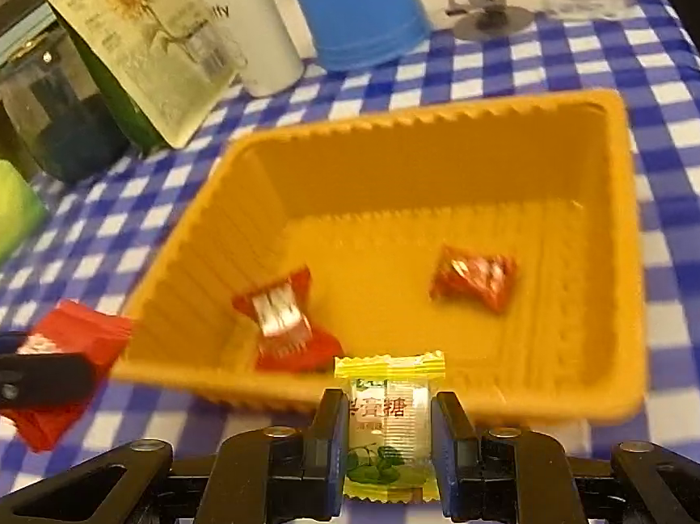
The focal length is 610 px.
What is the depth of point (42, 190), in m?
0.666
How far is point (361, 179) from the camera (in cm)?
41.1
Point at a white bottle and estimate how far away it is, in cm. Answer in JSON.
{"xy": [246, 23], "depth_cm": 56.6}
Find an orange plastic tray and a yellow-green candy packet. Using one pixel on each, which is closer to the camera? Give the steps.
Orange plastic tray: pixel (624, 204), depth ≈ 26.8 cm
Yellow-green candy packet: pixel (390, 421), depth ≈ 13.2 cm
Depths: 13.2 < 26.8
Closer to the camera: yellow-green candy packet
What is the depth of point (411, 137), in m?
0.384
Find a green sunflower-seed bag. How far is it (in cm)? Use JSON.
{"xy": [132, 25], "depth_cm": 58.2}
